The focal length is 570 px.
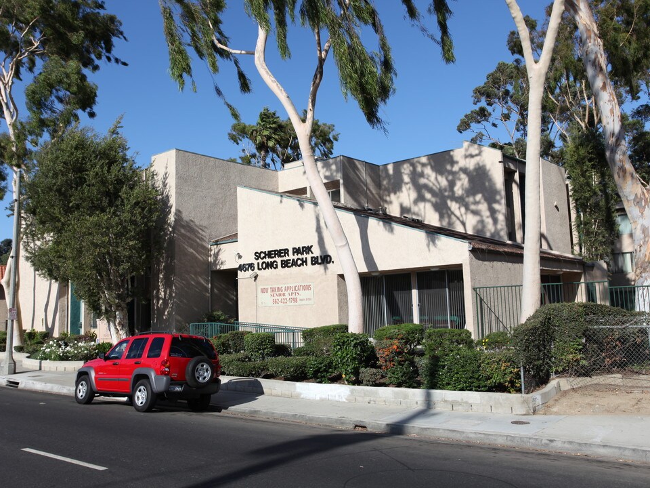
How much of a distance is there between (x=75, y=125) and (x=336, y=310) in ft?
45.6

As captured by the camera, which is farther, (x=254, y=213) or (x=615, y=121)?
(x=254, y=213)

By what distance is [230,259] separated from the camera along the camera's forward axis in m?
25.0

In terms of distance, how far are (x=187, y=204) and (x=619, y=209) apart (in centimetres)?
2133

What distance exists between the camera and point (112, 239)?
882 inches

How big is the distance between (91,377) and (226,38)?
12644 mm

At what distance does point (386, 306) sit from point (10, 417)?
480 inches

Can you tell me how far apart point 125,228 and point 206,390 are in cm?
1224

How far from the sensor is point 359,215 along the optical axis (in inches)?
789

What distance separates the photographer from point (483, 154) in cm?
2409

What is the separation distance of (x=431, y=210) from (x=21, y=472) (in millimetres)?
21266

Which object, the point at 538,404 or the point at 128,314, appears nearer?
the point at 538,404

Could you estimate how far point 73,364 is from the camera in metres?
21.3

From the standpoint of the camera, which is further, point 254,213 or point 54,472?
point 254,213

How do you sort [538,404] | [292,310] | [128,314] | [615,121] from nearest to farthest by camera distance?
1. [538,404]
2. [615,121]
3. [292,310]
4. [128,314]

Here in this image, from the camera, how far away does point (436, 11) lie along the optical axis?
18.9 metres

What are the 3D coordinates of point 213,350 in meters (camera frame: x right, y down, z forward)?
(-2.58, 2.46, 13.19)

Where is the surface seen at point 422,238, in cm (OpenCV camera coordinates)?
(316, -19, 1859)

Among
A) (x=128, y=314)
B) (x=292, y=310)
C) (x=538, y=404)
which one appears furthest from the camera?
(x=128, y=314)

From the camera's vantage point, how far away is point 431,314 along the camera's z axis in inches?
751

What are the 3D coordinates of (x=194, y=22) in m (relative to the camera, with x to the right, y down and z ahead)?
(-4.50, -7.63, 19.61)

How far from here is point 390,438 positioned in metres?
9.67

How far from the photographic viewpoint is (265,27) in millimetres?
17087
